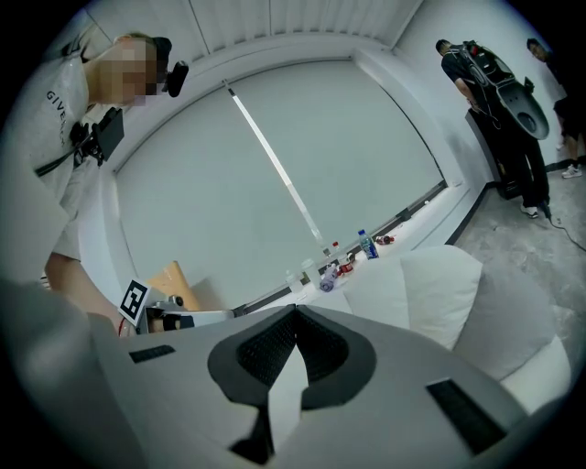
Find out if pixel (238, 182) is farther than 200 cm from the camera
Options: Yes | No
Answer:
No
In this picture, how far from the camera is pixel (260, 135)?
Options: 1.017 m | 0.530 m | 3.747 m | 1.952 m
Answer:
1.017 m
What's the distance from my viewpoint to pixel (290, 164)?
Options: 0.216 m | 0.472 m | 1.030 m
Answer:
1.030 m
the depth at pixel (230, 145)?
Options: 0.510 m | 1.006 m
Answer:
1.006 m
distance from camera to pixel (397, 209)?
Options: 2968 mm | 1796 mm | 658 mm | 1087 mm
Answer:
1087 mm
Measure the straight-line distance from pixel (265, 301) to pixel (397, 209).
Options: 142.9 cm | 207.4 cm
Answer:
142.9 cm
